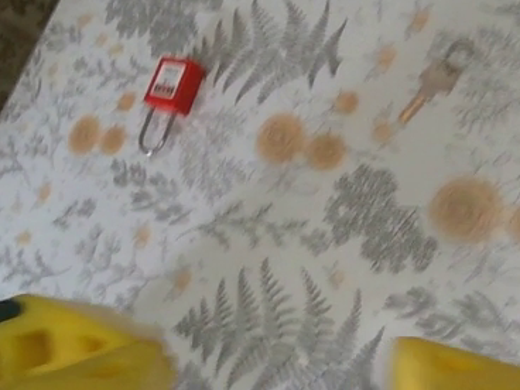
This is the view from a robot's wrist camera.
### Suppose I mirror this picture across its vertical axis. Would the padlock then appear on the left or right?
right

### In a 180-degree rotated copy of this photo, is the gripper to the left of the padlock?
yes

